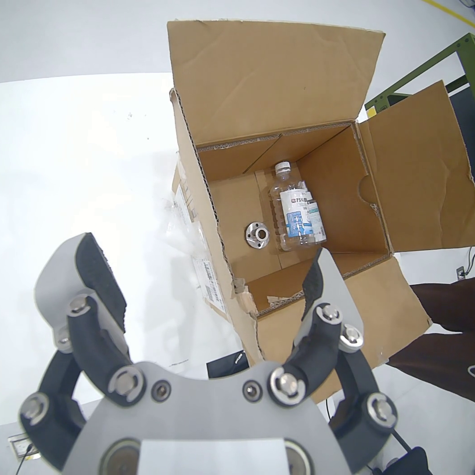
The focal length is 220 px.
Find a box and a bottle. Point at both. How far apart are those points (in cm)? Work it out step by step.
Box: at (272, 81), depth ≈ 25.3 cm
Bottle: at (294, 211), depth ≈ 41.4 cm
Offset in the image plane ≈ 16.3 cm
Depth offset = 41.4 - 25.3 = 16.1 cm
Total distance = sqrt(offset in the image plane^2 + depth offset^2) = sqrt(16.3^2 + 16.1^2) = 22.9 cm
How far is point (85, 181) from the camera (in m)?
0.384
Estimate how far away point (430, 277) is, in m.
1.455
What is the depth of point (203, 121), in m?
0.255
